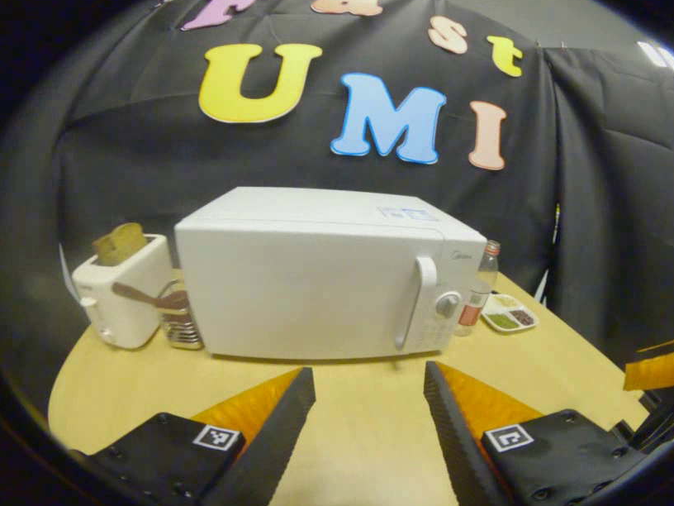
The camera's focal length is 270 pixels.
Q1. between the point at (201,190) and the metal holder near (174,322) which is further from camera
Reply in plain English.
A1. The point at (201,190) sits farther back.

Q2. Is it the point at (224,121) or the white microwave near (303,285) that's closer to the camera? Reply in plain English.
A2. That would be the white microwave near (303,285).

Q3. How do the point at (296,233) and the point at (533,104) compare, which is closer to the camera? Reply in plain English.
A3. the point at (296,233)

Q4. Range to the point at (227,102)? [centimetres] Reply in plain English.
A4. It's 58.3 centimeters away.

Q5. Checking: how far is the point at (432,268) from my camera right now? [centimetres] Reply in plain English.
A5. About 33.4 centimeters from the camera.

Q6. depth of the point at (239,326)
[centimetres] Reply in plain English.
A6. 36.5 centimeters.

